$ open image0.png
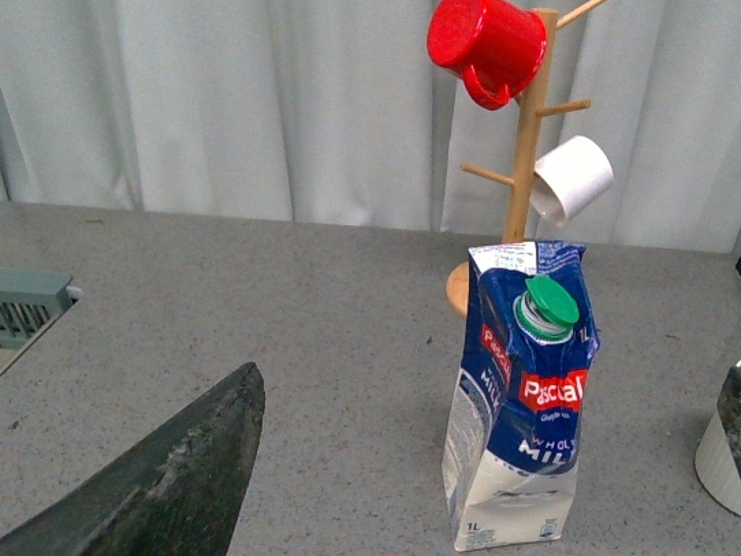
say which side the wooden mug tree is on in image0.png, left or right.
right

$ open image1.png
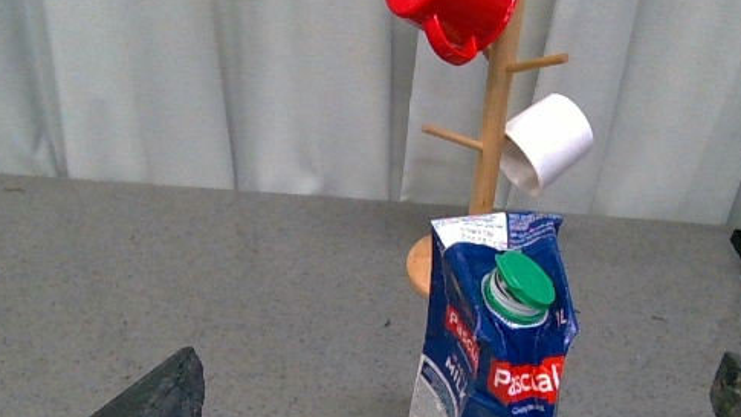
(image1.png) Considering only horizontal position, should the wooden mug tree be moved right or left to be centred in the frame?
left

